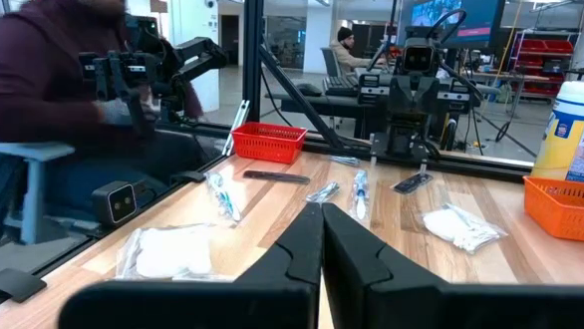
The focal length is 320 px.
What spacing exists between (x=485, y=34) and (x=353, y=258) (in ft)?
3.342

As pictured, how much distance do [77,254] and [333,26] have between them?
4.749m

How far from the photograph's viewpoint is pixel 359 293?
0.210 ft

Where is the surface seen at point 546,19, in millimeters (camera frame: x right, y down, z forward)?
(3646, -2076, 4605)

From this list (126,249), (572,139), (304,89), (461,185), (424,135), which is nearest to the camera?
(126,249)

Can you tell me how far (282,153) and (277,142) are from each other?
0.026m

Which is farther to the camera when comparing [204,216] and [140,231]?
[204,216]

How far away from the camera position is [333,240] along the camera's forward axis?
0.269 feet

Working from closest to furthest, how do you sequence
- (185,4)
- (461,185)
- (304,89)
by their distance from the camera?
(461,185)
(304,89)
(185,4)

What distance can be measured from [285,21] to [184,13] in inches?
58.25

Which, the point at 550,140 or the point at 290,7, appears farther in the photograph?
the point at 290,7

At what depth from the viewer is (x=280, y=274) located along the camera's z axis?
2.40 inches

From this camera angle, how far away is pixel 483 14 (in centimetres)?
87.5

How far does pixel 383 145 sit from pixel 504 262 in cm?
39.9

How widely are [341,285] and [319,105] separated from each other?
3.568 ft

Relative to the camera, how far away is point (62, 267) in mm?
350

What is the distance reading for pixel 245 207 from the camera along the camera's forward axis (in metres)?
0.505

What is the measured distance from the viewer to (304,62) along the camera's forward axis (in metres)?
4.668

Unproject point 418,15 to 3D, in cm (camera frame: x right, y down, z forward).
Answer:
(48.3, -57.0, 123.1)

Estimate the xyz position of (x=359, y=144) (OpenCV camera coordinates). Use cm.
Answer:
(16.2, -4.9, 78.3)

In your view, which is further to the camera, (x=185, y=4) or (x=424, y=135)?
(x=185, y=4)

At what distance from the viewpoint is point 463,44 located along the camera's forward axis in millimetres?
965

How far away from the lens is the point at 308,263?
0.214ft
